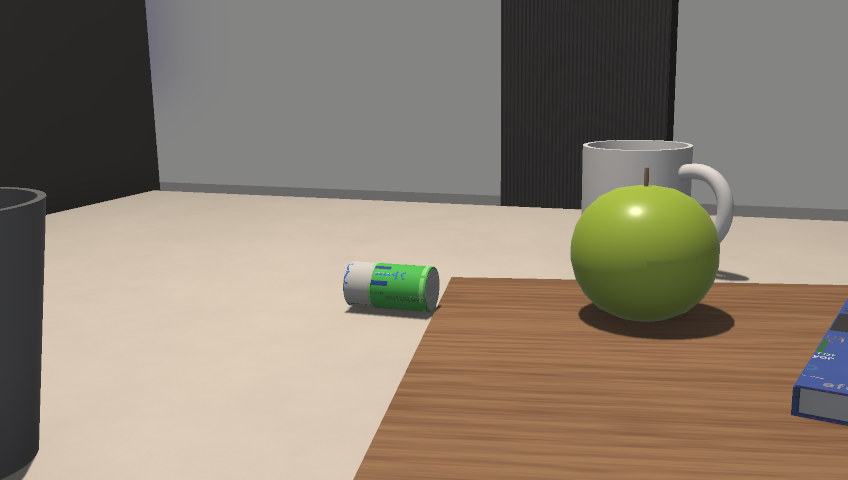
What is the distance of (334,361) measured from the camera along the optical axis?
0.421 metres

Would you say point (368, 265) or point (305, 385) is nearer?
point (305, 385)

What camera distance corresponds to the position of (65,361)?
42.8 centimetres

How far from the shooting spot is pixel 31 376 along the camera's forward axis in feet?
1.029

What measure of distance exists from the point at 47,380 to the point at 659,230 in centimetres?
30.2

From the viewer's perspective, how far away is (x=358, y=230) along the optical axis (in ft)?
2.434

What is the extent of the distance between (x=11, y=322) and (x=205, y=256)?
1.170 ft

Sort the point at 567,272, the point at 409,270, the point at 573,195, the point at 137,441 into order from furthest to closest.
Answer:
the point at 573,195 → the point at 567,272 → the point at 409,270 → the point at 137,441

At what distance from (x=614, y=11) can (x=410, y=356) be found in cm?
154.0

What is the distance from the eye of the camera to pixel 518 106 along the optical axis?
1.927 m

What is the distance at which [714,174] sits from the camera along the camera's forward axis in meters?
0.547

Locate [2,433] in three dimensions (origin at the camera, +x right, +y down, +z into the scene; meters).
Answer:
(-0.147, 0.067, 0.304)

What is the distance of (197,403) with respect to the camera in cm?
37.3

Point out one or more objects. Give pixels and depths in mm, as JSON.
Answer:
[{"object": "battery", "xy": [391, 286], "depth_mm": 489}]

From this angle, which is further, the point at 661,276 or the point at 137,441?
the point at 661,276

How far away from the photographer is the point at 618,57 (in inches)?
72.05

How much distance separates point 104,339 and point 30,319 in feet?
0.519

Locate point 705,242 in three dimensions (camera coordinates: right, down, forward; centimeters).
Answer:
(14.3, 0.1, 44.3)
